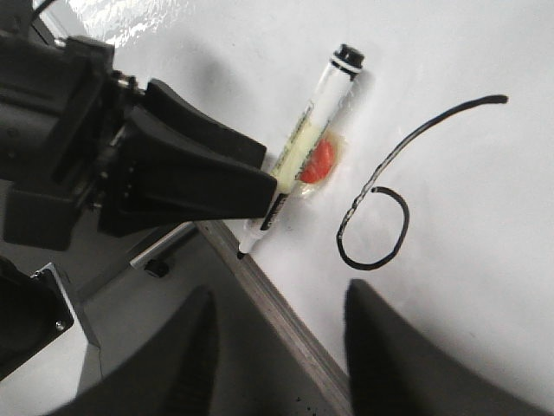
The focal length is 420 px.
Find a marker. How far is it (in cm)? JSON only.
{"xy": [343, 67], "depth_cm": 20.9}
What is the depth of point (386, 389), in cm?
7.6
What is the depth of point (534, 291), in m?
0.167
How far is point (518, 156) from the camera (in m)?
0.172
